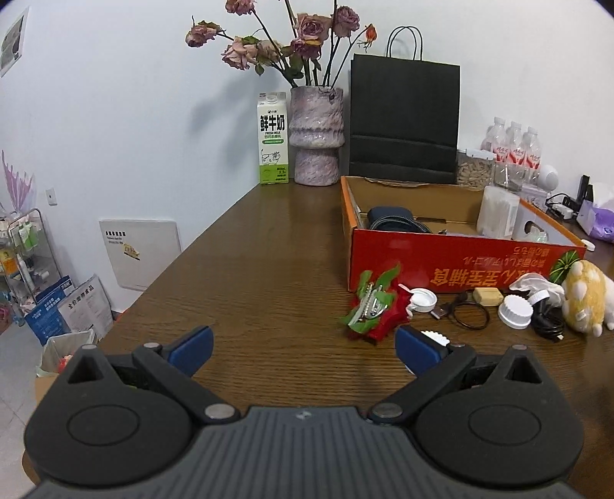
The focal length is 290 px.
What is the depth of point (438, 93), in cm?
52.9
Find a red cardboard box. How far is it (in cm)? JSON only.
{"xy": [460, 264], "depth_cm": 26.8}
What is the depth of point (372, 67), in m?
0.543
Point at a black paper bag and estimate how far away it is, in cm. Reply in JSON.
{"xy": [403, 123], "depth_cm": 58.5}
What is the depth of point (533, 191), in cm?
56.0
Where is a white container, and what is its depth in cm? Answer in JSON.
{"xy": [497, 216], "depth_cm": 39.5}
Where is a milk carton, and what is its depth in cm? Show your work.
Location: (273, 139)
Edges: (258, 138), (288, 137)
Size in the image = √((288 − 258)² + (138 − 137)²) = 30 px
Real size ≈ 7.3 cm
Distance = focal length × real size / size in the image = 290 × 7.3 / 30 = 70.6 cm
